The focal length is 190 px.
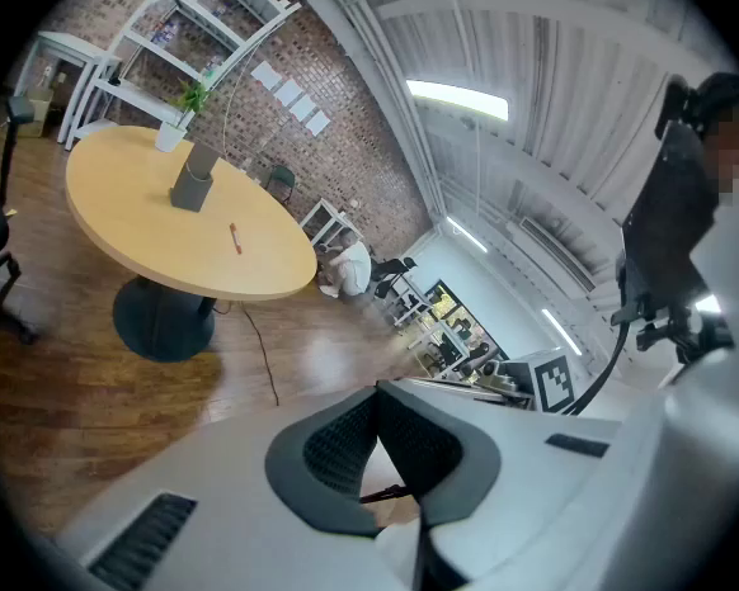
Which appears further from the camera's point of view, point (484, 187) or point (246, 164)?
point (484, 187)

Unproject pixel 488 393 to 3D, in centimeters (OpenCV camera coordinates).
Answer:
(11.9, 10.0, 16.2)

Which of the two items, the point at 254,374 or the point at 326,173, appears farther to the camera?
the point at 326,173

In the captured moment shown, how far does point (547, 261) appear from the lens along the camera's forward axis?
85.98 inches

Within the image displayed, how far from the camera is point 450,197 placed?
351.4 centimetres

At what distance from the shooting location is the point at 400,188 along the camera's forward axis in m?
3.622

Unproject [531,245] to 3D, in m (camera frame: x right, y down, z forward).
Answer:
(2.447, -0.758, 2.330)

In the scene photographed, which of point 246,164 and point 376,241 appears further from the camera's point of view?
point 376,241

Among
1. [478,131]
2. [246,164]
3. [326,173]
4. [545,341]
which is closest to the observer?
[478,131]

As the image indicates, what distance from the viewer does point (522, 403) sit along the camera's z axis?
138 millimetres

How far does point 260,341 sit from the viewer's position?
113.5cm

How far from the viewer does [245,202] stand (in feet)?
2.170

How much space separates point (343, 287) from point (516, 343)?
13.433 feet

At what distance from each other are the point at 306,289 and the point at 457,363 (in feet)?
9.261

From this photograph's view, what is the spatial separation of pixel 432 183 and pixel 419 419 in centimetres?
423.0

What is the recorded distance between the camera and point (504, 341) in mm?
3808

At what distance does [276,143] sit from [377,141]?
1570mm

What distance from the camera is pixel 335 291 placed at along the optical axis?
2364mm

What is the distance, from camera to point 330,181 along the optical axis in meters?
2.739

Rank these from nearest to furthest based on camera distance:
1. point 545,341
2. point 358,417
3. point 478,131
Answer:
point 358,417 → point 478,131 → point 545,341

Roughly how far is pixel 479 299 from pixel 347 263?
361.5 cm

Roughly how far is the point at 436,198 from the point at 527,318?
3.497 meters

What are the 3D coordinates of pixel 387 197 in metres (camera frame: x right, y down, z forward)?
(0.370, -2.012, 3.639)
